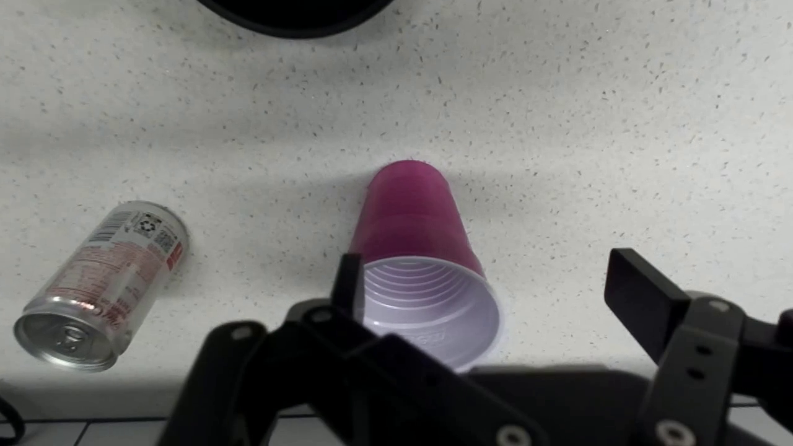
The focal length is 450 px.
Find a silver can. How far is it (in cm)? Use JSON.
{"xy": [101, 284], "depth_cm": 26.1}
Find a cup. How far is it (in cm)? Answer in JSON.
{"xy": [412, 214], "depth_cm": 23.7}
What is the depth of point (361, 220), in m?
0.265
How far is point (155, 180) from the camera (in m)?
0.314
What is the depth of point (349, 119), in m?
0.286
